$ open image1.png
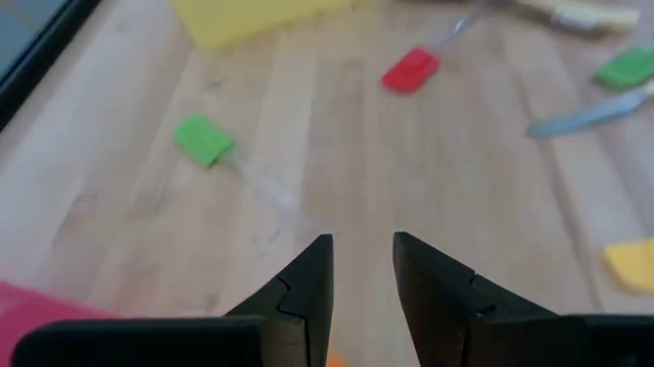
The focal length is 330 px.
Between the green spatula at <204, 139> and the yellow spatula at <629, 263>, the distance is 320 mm.
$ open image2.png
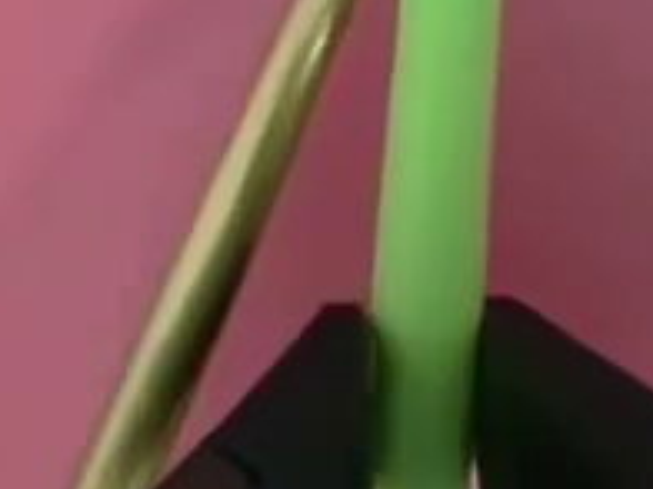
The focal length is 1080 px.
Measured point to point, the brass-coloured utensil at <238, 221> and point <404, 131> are 27 mm apart.
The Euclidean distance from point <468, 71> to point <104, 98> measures 45 mm.
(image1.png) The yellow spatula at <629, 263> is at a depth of 206 mm.
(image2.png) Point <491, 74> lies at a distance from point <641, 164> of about 22 mm.
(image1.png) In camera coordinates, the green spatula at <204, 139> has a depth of 286 mm.
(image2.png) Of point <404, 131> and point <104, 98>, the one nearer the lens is point <404, 131>.
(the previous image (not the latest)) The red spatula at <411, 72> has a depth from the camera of 315 mm.
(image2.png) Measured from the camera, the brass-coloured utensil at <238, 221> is 122 mm away.
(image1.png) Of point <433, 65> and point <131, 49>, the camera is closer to point <433, 65>.
